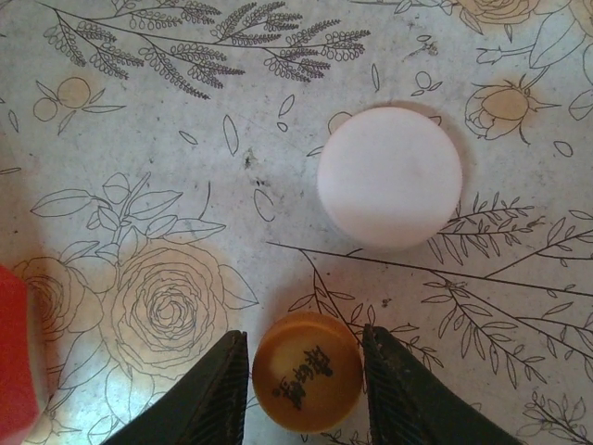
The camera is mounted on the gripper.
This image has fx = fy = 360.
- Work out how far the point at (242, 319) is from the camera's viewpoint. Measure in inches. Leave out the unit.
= 4.2
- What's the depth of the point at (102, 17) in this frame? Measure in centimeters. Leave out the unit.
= 11.9
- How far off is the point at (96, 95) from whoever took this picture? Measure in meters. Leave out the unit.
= 0.117
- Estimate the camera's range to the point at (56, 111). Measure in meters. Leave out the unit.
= 0.118
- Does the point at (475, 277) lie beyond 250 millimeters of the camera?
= No
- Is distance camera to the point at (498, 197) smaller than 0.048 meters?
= No
